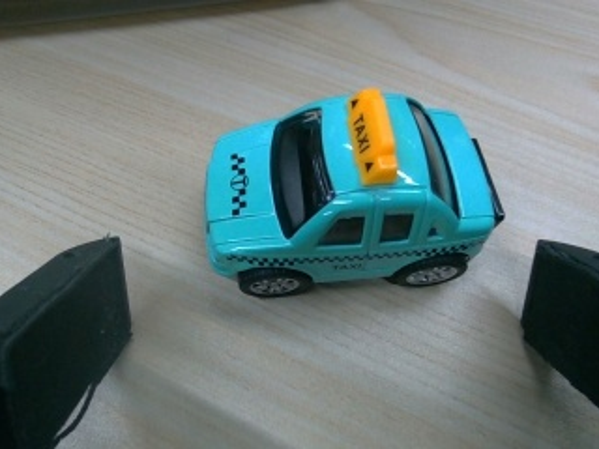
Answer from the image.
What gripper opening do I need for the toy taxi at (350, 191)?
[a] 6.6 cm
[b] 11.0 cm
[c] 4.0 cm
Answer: [c] 4.0 cm
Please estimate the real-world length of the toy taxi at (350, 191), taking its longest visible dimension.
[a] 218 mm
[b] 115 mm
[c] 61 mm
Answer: [c] 61 mm
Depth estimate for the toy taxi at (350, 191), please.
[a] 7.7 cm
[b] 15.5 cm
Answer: [a] 7.7 cm
